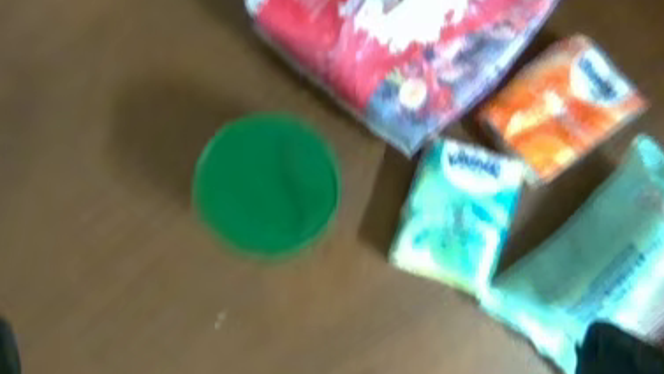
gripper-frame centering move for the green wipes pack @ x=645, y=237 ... 17.6 cm to the right, 9.2 cm down
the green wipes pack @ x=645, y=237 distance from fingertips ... 26.1 cm
